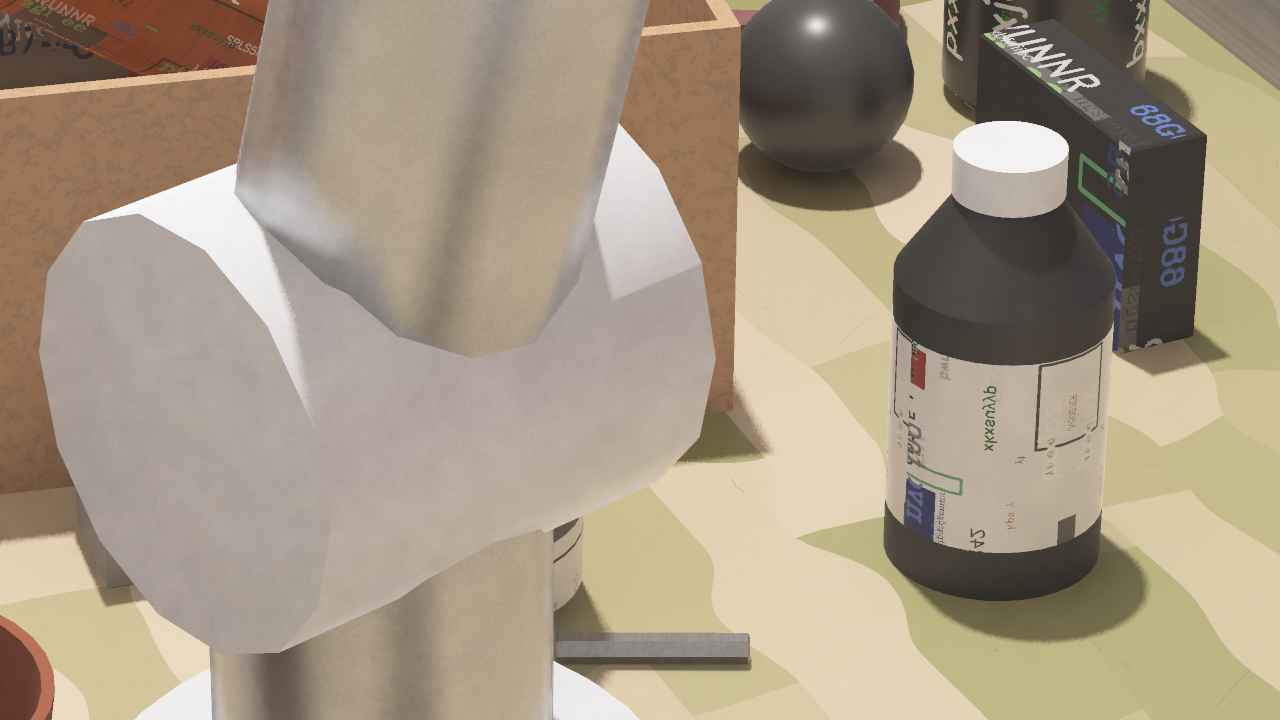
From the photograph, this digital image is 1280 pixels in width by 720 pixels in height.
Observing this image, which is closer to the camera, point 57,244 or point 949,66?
point 57,244

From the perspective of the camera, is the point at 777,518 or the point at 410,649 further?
the point at 777,518

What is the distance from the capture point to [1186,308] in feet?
5.020

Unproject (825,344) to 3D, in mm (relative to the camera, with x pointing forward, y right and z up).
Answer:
(1531, 54, 4)

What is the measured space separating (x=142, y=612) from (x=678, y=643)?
143mm

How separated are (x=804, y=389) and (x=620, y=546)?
0.333 ft

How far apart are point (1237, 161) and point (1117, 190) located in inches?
5.50

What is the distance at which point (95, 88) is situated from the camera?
1401mm

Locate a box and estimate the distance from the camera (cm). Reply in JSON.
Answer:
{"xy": [1110, 168], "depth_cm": 150.6}

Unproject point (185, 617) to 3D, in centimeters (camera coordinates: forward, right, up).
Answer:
(120.4, -10.3, -5.8)

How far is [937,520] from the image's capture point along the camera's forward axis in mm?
1402

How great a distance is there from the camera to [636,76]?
143.7cm

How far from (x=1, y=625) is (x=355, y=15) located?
0.187m

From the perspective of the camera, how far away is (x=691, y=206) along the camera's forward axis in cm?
146.1

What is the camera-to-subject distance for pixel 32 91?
55.06 inches

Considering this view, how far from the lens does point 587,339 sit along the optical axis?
1.187 metres

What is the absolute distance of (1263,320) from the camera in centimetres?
154.6
